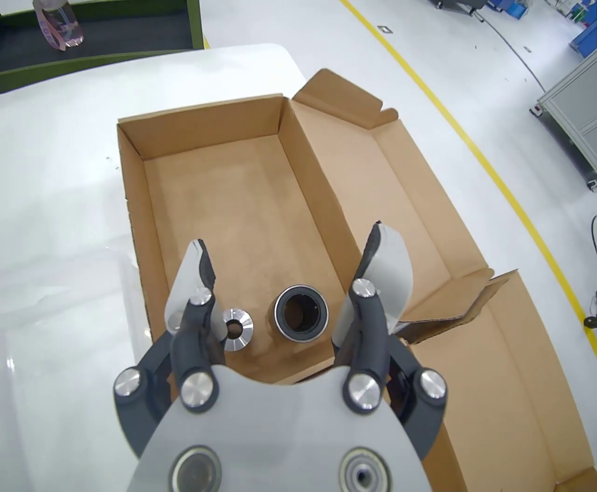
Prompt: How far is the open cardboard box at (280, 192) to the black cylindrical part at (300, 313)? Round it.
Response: Approximately 7 inches

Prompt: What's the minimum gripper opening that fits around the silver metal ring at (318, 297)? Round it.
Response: Approximately 2 inches

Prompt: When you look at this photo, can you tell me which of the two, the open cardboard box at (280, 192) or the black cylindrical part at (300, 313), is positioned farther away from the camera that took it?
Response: The open cardboard box

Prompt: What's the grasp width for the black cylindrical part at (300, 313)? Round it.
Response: Approximately 2 inches

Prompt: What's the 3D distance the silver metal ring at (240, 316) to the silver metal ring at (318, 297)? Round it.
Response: Approximately 3 inches

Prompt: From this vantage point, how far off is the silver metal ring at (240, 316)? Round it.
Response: Approximately 8 inches

